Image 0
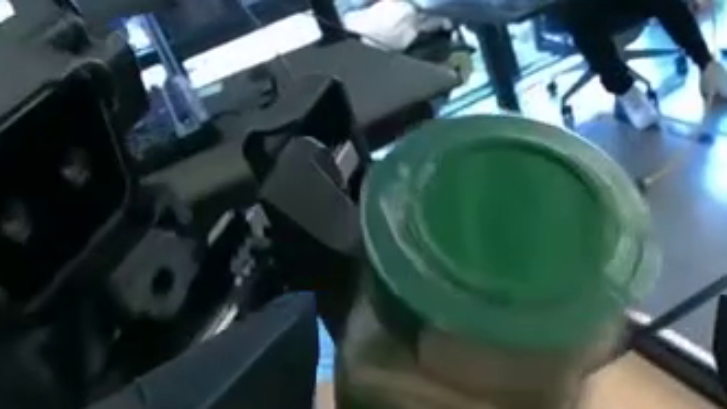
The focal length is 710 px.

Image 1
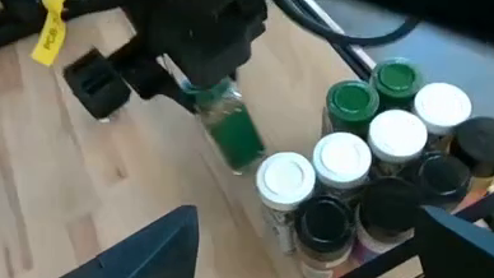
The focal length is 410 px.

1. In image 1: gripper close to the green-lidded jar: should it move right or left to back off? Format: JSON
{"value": "left"}
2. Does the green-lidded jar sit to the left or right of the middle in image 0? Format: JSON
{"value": "right"}
